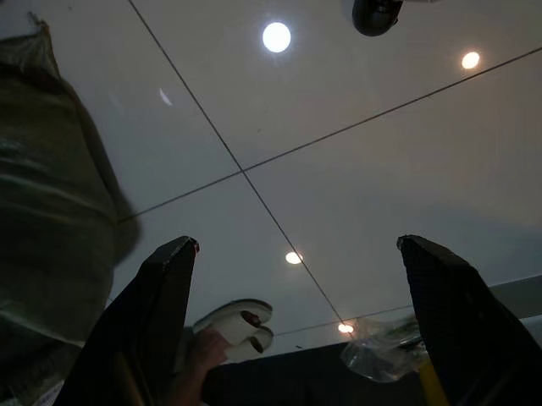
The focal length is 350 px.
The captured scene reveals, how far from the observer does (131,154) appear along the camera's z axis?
2.169 ft

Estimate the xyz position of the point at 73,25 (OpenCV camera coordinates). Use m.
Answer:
(-0.313, -0.269, 0.515)

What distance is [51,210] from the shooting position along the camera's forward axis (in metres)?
0.54

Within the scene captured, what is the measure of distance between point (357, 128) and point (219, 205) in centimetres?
33.1

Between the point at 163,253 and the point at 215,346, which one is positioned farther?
the point at 215,346

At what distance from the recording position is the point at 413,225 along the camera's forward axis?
0.76 m

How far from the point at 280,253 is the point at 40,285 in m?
0.49

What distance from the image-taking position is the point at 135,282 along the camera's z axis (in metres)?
0.08

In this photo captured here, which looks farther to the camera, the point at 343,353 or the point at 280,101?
the point at 343,353

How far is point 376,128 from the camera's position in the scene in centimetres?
61.6

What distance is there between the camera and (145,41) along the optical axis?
529mm

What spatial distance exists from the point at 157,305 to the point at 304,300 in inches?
36.25

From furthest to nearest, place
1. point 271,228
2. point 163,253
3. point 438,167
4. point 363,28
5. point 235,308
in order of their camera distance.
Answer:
point 235,308 → point 271,228 → point 438,167 → point 363,28 → point 163,253

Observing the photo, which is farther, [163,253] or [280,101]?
[280,101]

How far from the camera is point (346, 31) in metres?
0.51

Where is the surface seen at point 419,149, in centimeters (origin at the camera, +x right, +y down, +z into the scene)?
(27.0, -9.8, 64.0)

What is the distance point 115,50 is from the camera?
21.15 inches

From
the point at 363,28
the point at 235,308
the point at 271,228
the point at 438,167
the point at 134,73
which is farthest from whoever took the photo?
the point at 235,308

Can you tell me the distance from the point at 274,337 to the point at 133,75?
2.810ft

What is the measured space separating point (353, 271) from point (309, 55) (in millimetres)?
549

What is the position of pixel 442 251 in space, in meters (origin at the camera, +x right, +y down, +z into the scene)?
(0.046, 0.014, 0.095)

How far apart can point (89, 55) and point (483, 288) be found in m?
0.64

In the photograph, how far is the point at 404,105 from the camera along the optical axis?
1.929 feet
